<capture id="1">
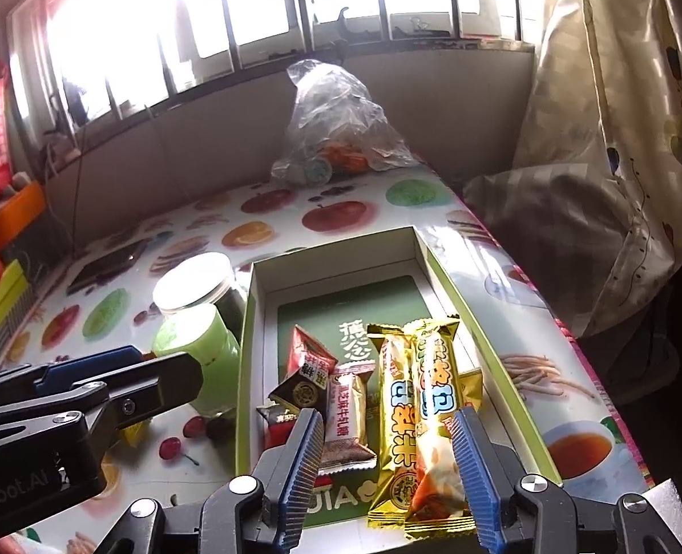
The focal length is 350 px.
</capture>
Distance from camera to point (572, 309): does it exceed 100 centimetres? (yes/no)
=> no
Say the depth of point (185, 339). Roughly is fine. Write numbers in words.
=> nineteen centimetres
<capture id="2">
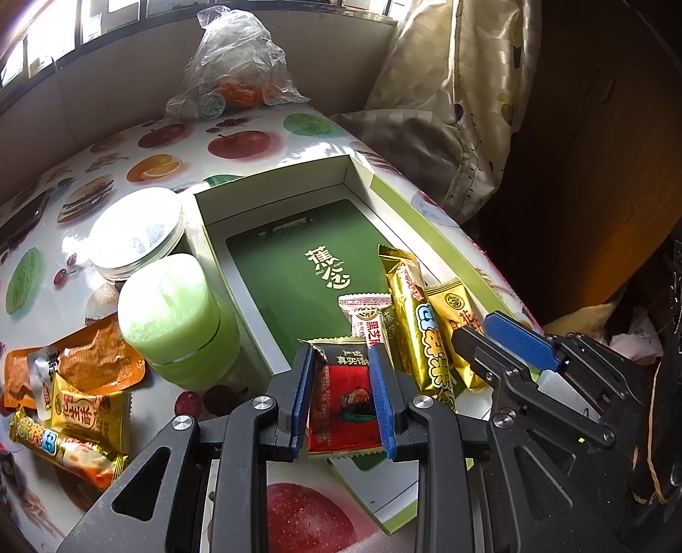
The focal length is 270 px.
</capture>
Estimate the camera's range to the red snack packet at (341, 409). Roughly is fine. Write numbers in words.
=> ten centimetres
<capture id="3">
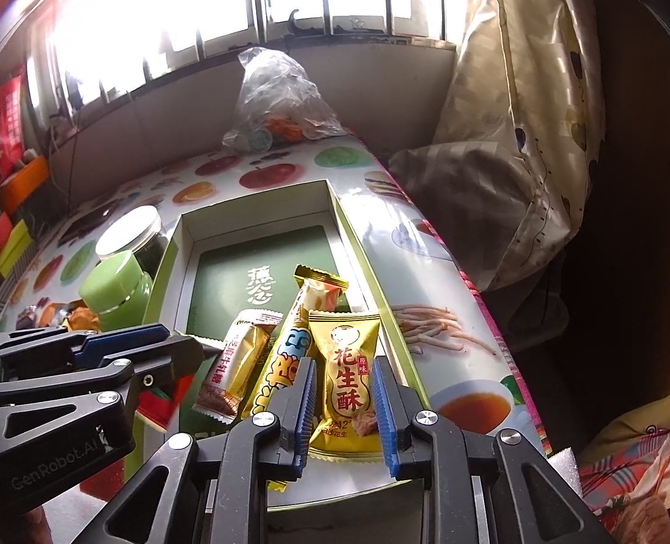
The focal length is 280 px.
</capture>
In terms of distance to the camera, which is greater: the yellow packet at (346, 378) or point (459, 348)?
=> point (459, 348)
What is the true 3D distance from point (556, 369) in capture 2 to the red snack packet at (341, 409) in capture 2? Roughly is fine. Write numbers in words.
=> twelve centimetres
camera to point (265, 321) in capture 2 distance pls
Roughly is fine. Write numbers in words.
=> sixteen centimetres
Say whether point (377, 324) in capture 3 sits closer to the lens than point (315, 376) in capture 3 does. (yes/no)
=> no
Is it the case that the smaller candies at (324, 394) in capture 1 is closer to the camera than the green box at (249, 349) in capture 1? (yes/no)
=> yes
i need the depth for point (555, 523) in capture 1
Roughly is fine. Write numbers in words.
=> five centimetres
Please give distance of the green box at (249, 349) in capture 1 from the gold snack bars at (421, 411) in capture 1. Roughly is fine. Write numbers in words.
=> thirteen centimetres
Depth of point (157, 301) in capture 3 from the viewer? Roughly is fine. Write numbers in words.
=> seventeen centimetres
